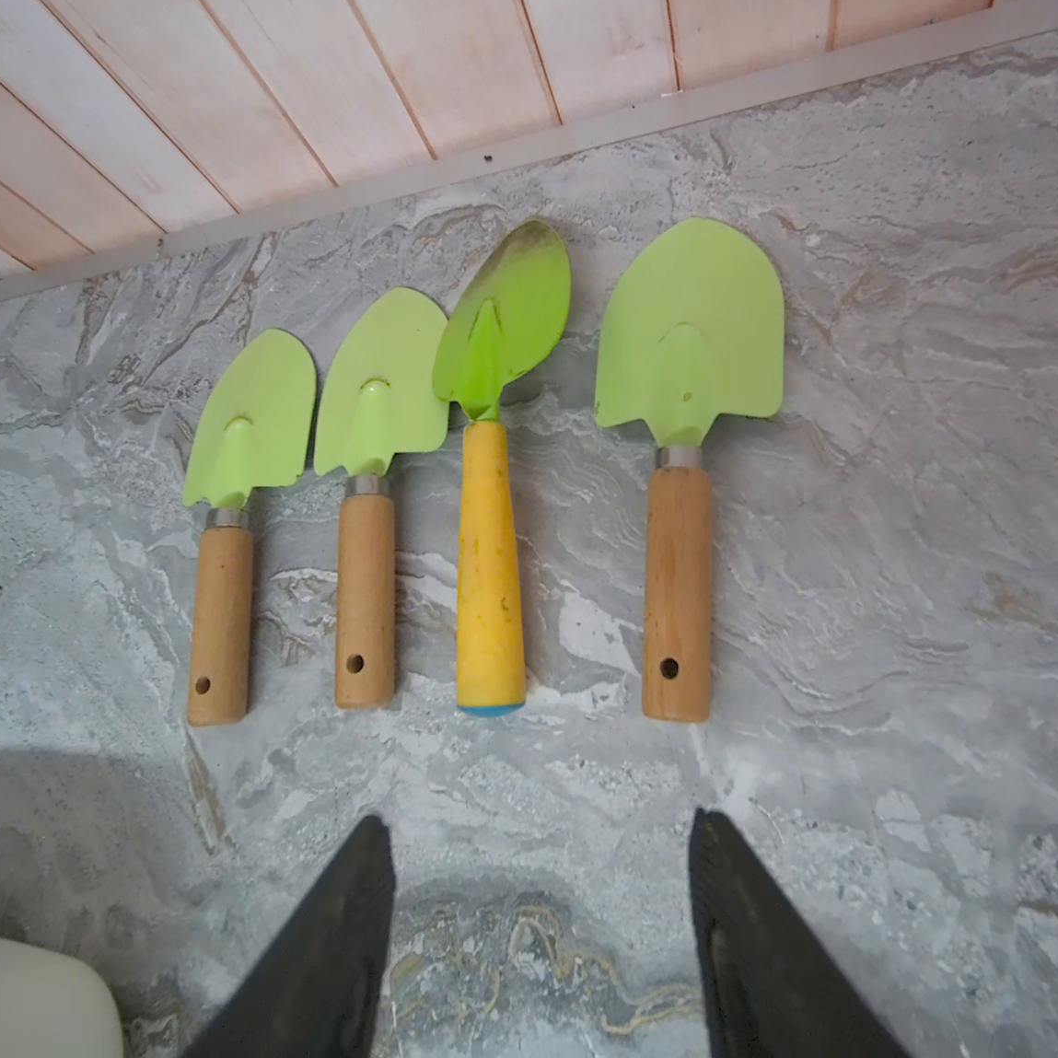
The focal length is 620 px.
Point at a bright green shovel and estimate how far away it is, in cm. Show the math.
Pixel: (690, 361)
Edge pixels: (667, 719), (700, 219)
Span in the image = sqrt((700 - 667)^2 + (719 - 219)^2) = 501 px
Physical span: about 18.9 cm
Distance from the camera = focal length * physical span / span in the image = 620 * 18.9 / 501 = 23.4 cm
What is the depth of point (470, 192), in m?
0.314
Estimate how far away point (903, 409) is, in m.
0.219
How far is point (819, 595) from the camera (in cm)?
21.2
